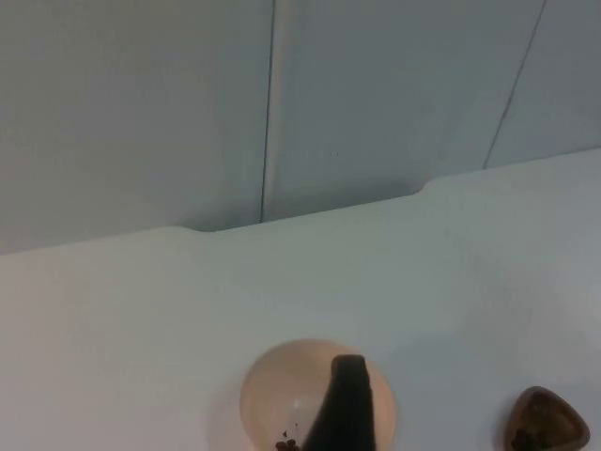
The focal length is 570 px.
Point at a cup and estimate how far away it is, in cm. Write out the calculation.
Location: (555, 417)
Edges: (507, 418), (582, 418)
Size in pixels = 582 - 507 = 75 px
Real size: about 8.0 cm
Depth = focal length * real size / size in pixels = 570 * 8.0 / 75 = 60.8 cm
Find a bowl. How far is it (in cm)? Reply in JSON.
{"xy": [267, 394], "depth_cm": 57.6}
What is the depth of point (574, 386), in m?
0.654
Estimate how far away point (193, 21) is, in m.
0.602
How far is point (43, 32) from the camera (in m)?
0.554
